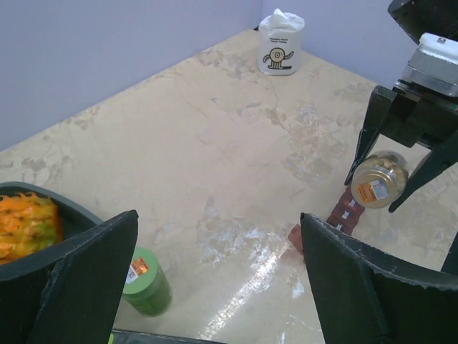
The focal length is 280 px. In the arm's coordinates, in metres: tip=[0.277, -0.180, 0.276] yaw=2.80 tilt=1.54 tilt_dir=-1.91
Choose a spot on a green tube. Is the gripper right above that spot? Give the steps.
Green tube: pixel (147, 290)
Where the gripper would land: (227, 329)
Error right in the image: about -0.080 m
Error up in the image: about 0.016 m
Image right, in the arm's axes = (cos(yaw), sin(yaw)) = (cos(2.80), sin(2.80)) = (-0.942, 0.335)
Image up, in the arm's axes = (-sin(yaw), cos(yaw)) = (-0.335, -0.942)
Move = error right * image right + error up * image up = -0.080 * (-0.942, 0.335) + 0.016 * (-0.335, -0.942) = (0.070, -0.042) m
Target = tip + move = (0.277, -0.180) + (0.070, -0.042) = (0.347, -0.222) m
Length of the move = sqrt(0.070^2 + (-0.042)^2) = 0.082 m
Lined up (within 0.02 m)? 0.082 >= 0.02, so no
